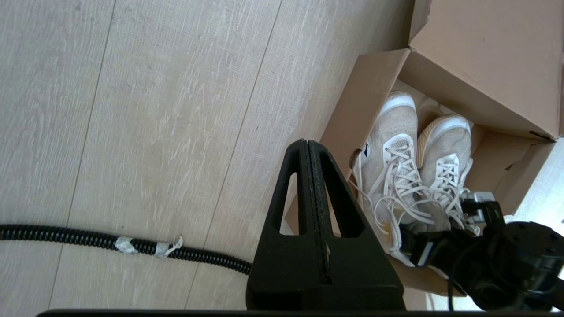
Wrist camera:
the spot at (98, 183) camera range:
439 millimeters
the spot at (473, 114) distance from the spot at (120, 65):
579 millimeters
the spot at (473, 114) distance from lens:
500 millimeters
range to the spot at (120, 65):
405 millimeters
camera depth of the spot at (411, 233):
429 millimeters
